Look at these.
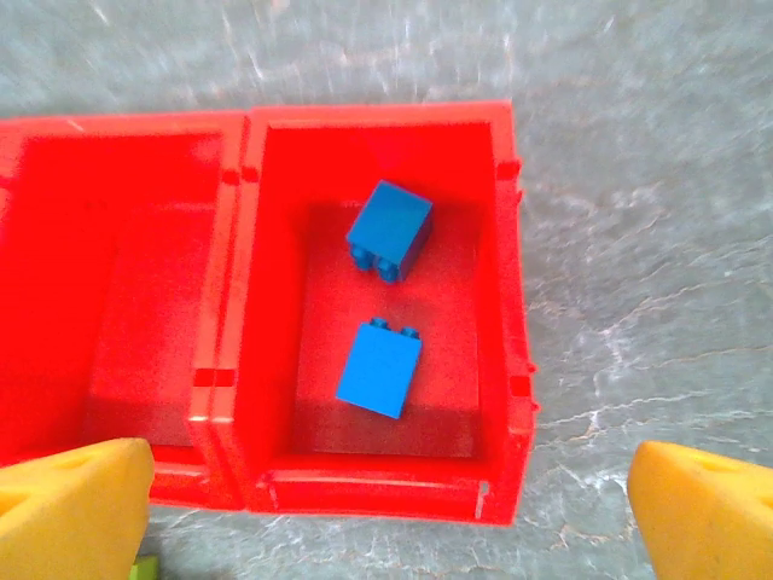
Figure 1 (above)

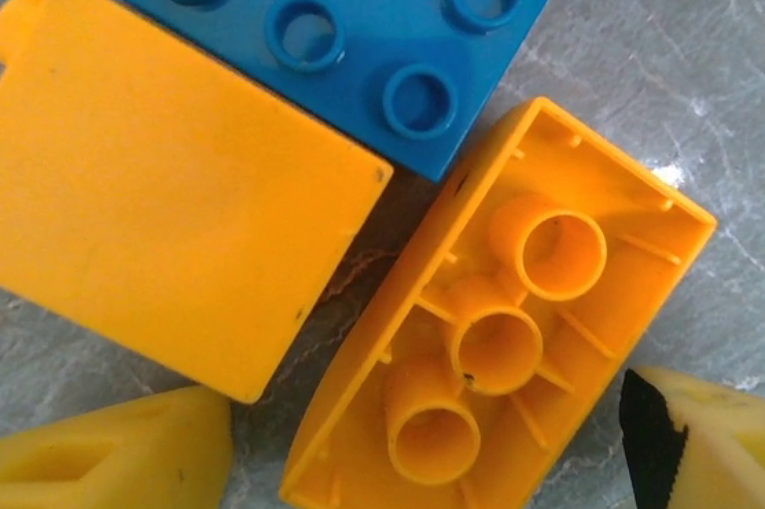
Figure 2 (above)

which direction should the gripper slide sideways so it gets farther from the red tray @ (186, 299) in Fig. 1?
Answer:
right
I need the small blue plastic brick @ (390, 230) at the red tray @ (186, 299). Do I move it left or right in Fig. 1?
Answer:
left
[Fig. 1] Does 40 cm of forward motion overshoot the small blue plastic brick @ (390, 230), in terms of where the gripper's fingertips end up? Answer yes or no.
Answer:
yes
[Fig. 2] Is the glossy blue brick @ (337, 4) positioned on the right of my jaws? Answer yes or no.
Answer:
no
